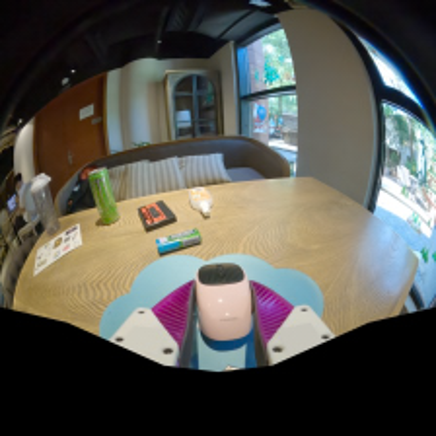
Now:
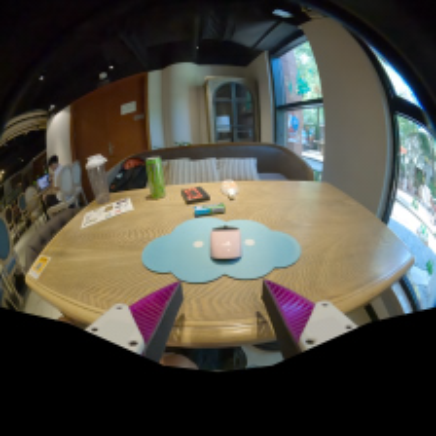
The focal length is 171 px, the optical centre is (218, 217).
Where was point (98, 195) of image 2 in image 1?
[47, 224]
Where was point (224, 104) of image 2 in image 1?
[185, 98]
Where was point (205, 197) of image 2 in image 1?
[170, 218]
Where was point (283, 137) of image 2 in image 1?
[248, 127]
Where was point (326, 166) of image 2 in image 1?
[300, 157]
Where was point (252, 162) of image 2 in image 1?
[218, 157]
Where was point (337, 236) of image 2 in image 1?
[353, 258]
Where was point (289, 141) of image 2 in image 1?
[254, 131]
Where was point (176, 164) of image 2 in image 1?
[134, 168]
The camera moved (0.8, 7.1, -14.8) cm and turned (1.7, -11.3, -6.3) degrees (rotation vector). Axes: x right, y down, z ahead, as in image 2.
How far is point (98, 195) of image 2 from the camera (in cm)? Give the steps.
In image 1: (47, 224)
Lens distortion: too large to triangulate
Depth ≈ 58.7 cm
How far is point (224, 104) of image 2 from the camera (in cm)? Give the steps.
In image 1: (185, 98)
Lens distortion: too large to triangulate
Depth ≈ 230.2 cm
